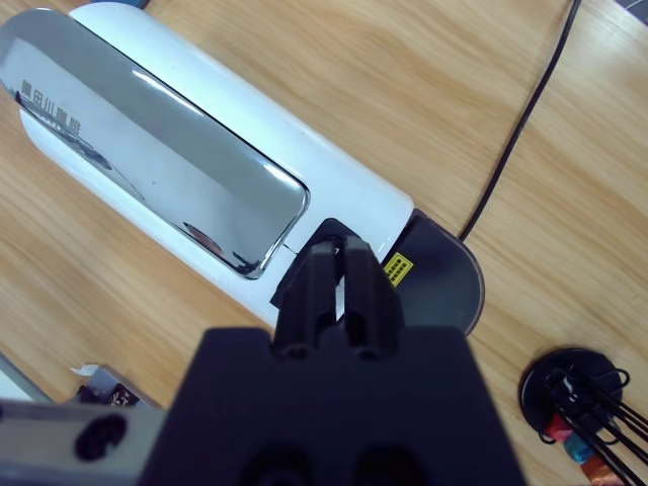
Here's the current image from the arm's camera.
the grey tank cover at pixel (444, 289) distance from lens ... 0.176 metres
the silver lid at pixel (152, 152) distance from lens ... 0.133 metres
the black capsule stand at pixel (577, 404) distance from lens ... 0.323 metres
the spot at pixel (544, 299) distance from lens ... 0.333 metres
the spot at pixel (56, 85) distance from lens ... 0.134 metres
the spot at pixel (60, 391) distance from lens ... 0.413 metres
